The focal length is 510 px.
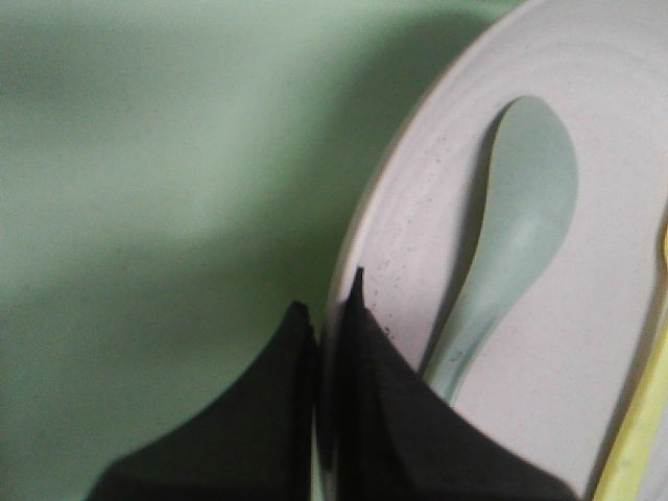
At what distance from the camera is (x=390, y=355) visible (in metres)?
0.095

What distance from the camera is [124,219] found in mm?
145

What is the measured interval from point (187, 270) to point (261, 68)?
0.071m

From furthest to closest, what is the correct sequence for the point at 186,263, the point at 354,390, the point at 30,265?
the point at 186,263 > the point at 30,265 > the point at 354,390

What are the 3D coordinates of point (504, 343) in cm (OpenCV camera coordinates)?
(6.1, 4.2, 18.6)

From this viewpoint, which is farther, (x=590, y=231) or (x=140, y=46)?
(x=590, y=231)

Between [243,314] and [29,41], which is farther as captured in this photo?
[243,314]

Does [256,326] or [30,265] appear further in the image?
[256,326]

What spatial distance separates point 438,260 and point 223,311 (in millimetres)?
71

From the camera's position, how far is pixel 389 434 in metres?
0.070

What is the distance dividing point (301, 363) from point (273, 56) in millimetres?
114

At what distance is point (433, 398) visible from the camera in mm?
82

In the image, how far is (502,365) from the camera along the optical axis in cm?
18.6

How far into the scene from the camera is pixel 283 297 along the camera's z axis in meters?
0.169

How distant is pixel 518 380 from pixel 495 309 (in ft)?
0.112

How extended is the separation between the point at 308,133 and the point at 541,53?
0.079 meters

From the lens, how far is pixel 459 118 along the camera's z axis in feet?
0.522

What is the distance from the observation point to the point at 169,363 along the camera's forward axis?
0.485 ft

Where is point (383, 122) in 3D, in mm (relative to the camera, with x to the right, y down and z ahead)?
(19, -40, 196)

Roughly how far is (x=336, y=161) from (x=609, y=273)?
0.385 feet

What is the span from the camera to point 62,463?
5.17 inches

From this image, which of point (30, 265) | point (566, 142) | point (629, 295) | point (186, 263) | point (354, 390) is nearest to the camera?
point (354, 390)

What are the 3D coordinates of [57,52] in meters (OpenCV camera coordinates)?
(-0.075, -0.047, 0.139)
